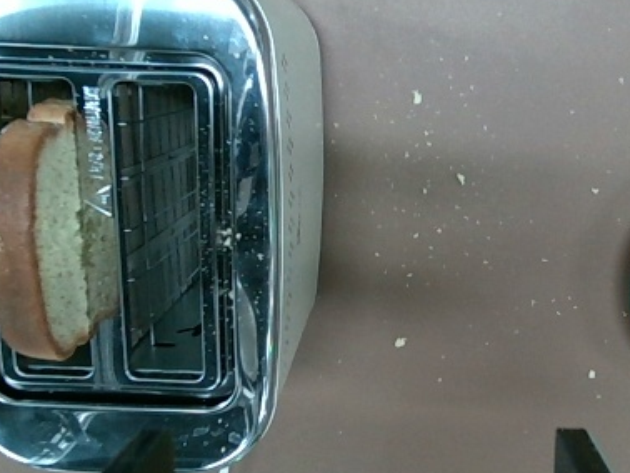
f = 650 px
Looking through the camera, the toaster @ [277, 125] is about 29 centimeters away.
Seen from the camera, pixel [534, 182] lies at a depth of 45 centimeters.
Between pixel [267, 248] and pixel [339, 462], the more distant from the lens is pixel [339, 462].
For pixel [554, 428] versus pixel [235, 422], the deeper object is pixel [554, 428].
